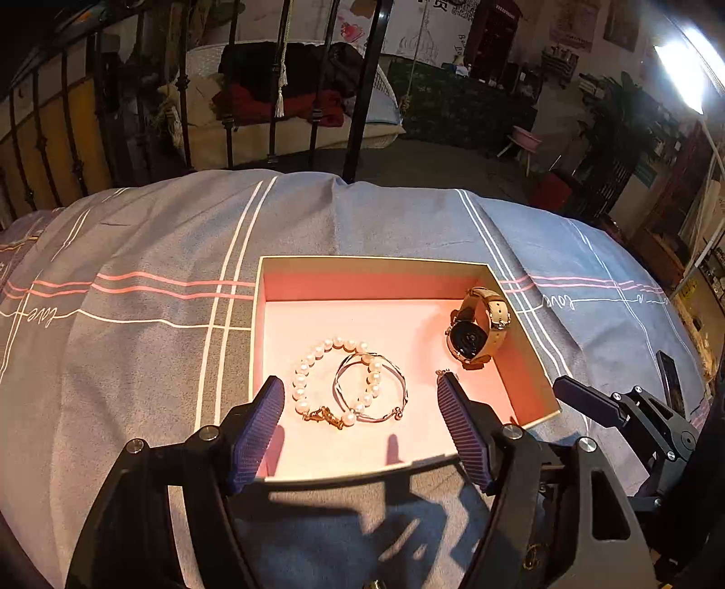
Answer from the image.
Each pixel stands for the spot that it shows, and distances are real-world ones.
Determine the distance from the spot at (458, 143) to the spot at (213, 266). Round it.
265 cm
By what amount is the spot at (569, 222) deeper than the spot at (379, 239)? Round it.
18 cm
Say which is more distant from the camera: the spot at (458, 143) or the spot at (213, 266).
The spot at (458, 143)
Estimate the distance from the camera to the spot at (437, 359). Round it.
22 cm
From where the camera sits, does the spot at (420, 181) lie nearer than the spot at (413, 444)? Reply YES or NO.
NO
